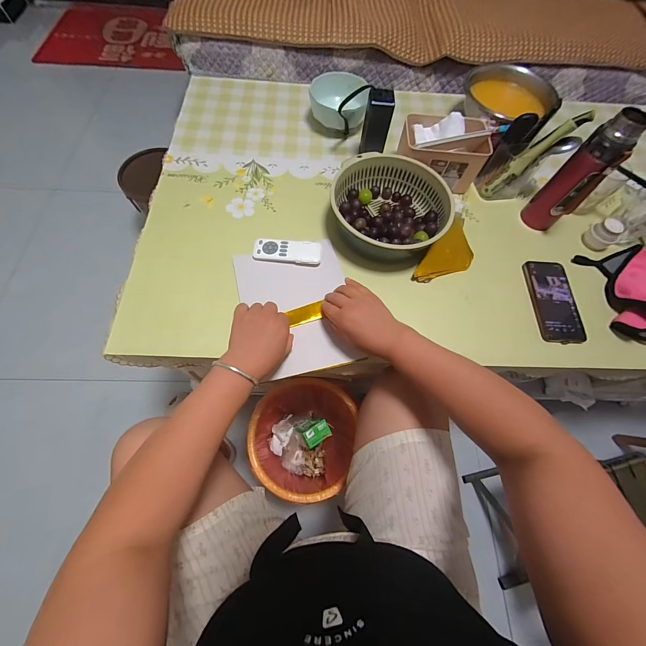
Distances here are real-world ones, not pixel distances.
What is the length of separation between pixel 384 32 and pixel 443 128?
0.752 m

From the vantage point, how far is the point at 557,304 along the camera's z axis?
54.6 cm

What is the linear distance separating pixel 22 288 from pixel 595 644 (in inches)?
62.61

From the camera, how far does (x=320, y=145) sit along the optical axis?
70.4 cm

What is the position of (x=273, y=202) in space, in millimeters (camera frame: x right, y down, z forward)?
(-105, -254, 628)

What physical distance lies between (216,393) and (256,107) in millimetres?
739

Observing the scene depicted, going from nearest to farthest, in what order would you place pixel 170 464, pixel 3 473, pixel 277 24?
pixel 170 464, pixel 3 473, pixel 277 24

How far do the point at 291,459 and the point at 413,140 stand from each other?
2.533 feet

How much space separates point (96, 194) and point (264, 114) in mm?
1012

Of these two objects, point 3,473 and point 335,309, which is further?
point 3,473

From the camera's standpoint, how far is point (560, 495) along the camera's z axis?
26.0 centimetres

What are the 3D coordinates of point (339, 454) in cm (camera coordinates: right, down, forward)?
(4.1, 32.9, 74.6)

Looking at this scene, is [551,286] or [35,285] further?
[35,285]

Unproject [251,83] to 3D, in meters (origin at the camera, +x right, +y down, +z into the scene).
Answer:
(-0.190, -0.641, 0.795)

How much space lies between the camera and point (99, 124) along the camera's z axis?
1679 mm

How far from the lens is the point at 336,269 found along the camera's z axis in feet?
1.839

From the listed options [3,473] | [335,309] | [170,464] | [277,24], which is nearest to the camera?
[170,464]

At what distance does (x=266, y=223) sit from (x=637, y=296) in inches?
27.56

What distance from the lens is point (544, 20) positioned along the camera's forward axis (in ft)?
4.078

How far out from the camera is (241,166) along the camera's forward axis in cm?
66.4

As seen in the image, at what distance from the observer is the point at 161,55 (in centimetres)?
180.2

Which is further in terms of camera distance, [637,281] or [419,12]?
[419,12]

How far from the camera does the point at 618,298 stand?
0.550 m
